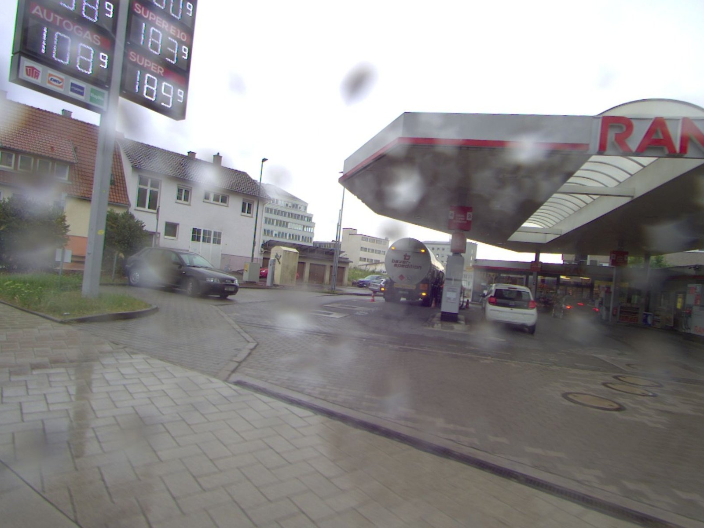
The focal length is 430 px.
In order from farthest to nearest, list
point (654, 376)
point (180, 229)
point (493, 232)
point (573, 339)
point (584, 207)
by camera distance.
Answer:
1. point (180, 229)
2. point (493, 232)
3. point (584, 207)
4. point (573, 339)
5. point (654, 376)

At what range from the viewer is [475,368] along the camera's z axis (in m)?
7.50

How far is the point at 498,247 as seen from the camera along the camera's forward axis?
115 ft

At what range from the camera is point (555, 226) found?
26581 millimetres

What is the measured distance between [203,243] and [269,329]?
2973 cm

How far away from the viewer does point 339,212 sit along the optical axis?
2589 centimetres

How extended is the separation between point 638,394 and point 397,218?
18.8 m

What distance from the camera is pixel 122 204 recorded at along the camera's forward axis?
32.0 metres

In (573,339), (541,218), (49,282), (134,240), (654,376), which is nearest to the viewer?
(654,376)

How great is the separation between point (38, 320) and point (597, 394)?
9.03m

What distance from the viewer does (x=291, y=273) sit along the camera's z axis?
81.6ft

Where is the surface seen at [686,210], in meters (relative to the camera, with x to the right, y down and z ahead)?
(11.64, -1.81, 14.96)

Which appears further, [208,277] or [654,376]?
[208,277]

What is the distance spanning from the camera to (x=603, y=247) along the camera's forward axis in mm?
27723

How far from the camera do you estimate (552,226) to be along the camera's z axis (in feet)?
90.8

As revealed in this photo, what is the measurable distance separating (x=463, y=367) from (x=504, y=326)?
8.68 metres

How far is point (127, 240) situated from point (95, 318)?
10.7 meters

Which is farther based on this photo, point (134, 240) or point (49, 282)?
point (134, 240)

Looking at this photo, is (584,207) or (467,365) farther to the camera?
(584,207)

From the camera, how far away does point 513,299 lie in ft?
45.2

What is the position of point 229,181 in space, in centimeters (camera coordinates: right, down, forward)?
(-1106, -712, 3960)

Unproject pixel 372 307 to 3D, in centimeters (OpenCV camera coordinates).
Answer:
(90, 178, 1842)

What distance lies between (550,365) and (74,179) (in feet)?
108
